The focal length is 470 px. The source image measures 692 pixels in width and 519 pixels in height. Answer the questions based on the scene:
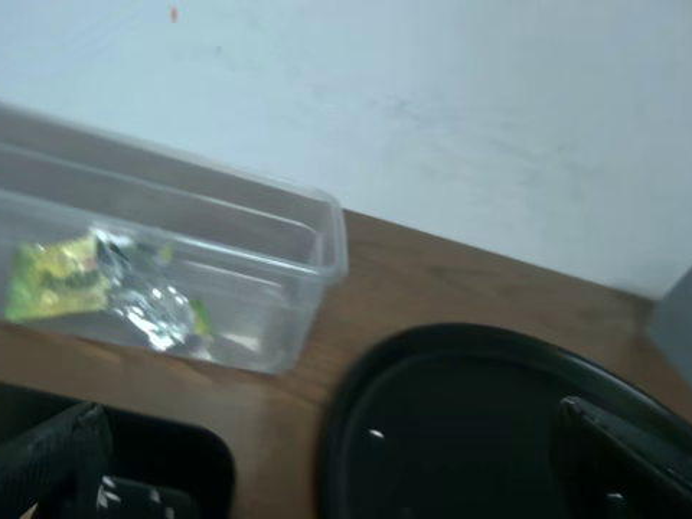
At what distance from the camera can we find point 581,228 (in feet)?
2.109

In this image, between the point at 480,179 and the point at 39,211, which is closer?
the point at 39,211

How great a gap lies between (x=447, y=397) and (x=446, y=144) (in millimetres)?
335

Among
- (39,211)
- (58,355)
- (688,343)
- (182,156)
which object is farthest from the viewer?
(688,343)

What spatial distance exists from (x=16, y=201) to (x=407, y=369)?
288 mm

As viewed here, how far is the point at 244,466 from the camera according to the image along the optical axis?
0.265m

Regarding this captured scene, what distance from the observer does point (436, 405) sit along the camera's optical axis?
1.167 ft

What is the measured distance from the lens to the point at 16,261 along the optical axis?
266 mm

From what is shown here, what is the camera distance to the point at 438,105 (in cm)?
56.4

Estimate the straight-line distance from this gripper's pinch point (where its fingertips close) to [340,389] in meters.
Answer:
0.224

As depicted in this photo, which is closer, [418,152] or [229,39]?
[229,39]

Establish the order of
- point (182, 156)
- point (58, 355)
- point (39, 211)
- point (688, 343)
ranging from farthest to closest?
point (688, 343) > point (182, 156) > point (58, 355) > point (39, 211)

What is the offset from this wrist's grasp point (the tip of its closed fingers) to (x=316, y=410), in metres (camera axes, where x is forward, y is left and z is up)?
(0.222, 0.016, -0.068)

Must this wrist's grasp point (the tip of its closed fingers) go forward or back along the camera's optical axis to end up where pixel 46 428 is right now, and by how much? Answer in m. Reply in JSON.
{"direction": "back", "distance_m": 0.019}

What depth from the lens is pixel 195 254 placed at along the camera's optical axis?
265mm

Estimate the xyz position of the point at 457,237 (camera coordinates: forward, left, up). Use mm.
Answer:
(649, -153, 31)

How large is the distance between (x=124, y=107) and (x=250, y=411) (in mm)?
437

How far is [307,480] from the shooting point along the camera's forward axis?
0.885ft

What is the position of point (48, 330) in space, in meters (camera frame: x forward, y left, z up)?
(0.297, 0.195, -0.047)

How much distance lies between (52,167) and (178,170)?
0.317ft

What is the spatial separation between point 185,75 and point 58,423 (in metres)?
0.543

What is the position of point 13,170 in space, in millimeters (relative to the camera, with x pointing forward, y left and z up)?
(355, 260, 69)

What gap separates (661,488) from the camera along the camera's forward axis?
67mm

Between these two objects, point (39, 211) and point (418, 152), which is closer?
point (39, 211)

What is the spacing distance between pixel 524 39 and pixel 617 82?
0.414 ft

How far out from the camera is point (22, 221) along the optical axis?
249 millimetres

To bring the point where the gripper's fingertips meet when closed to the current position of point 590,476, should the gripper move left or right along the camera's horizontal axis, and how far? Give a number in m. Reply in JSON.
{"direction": "right", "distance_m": 0.048}
